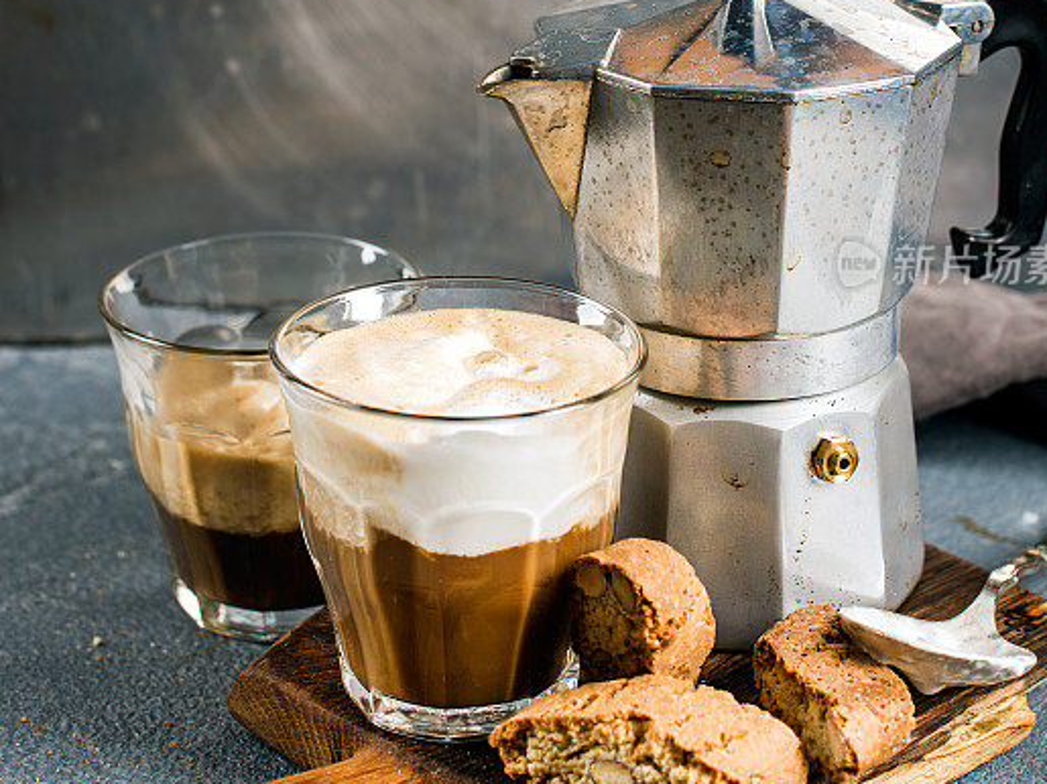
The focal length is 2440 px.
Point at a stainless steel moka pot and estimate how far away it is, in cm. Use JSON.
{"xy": [779, 240], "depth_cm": 51.5}
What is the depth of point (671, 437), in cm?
53.6
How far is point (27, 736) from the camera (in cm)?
53.2
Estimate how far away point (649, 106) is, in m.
0.509
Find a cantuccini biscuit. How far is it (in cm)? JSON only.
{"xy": [657, 750], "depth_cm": 47.6}
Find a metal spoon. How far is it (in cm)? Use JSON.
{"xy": [978, 622], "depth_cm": 54.4}
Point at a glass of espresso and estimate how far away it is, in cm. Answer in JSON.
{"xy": [456, 484], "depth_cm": 48.3}
